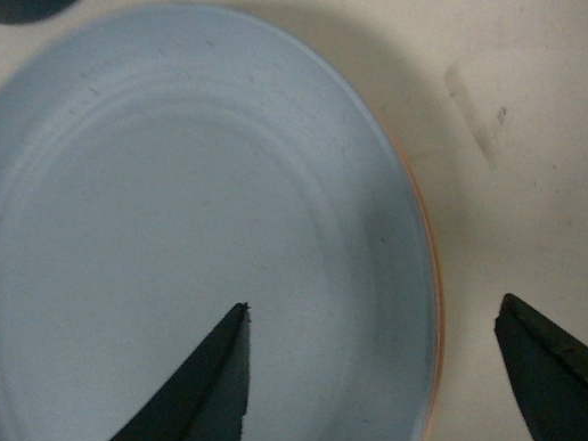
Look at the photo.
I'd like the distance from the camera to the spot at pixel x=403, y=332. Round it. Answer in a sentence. In camera coordinates, the spot at pixel x=403, y=332 has a depth of 13 centimeters.
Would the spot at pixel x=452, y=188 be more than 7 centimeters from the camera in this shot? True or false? True.
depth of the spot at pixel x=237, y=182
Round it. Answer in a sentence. The distance between the lens and the spot at pixel x=237, y=182 is 18 centimeters.
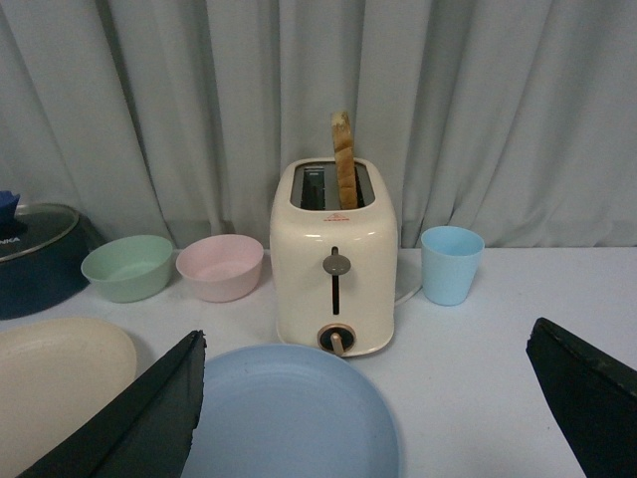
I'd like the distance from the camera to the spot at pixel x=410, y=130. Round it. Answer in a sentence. In camera coordinates, the spot at pixel x=410, y=130 has a depth of 50 centimeters.
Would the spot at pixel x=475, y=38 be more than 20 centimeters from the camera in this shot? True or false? True.
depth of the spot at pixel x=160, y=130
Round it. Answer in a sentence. The distance between the lens and the spot at pixel x=160, y=130 is 53 centimeters.
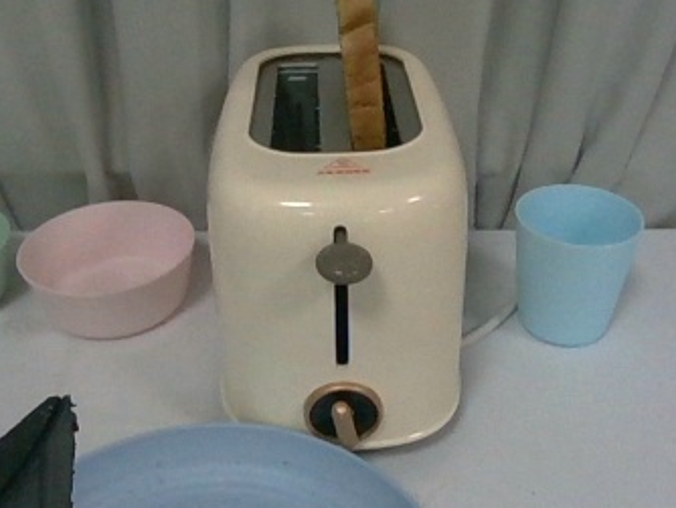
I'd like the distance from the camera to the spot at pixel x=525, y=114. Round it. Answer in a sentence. In camera coordinates, the spot at pixel x=525, y=114 has a depth of 57 centimeters.
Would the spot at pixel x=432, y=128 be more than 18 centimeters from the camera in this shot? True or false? True.
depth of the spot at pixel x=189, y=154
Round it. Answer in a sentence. The distance between the lens and the spot at pixel x=189, y=154 is 57 centimeters.
